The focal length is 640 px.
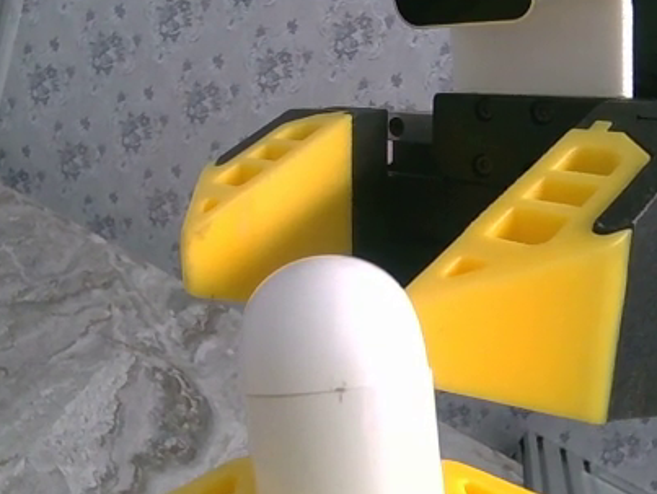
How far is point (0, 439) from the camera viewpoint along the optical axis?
0.404 metres

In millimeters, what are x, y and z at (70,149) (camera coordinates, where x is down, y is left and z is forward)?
(-110, 290, 721)

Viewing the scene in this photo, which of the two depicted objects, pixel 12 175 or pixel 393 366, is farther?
pixel 12 175

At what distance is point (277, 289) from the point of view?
0.072m

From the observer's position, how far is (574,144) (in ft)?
0.396

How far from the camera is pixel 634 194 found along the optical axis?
0.101m

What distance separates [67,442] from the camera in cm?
42.3

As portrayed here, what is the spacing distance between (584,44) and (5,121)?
2.380 ft

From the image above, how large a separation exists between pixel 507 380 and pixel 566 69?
88 millimetres

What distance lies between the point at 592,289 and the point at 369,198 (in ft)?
0.280

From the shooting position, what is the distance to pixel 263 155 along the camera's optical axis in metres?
0.164

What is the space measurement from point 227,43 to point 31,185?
295 mm

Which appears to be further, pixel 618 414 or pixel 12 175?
pixel 12 175

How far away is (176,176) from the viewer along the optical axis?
0.703 m

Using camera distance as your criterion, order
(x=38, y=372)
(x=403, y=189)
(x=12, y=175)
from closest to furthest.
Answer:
(x=403, y=189) → (x=38, y=372) → (x=12, y=175)

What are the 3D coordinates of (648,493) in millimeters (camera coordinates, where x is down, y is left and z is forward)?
(273, -354, 695)

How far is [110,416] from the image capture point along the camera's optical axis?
1.508 ft
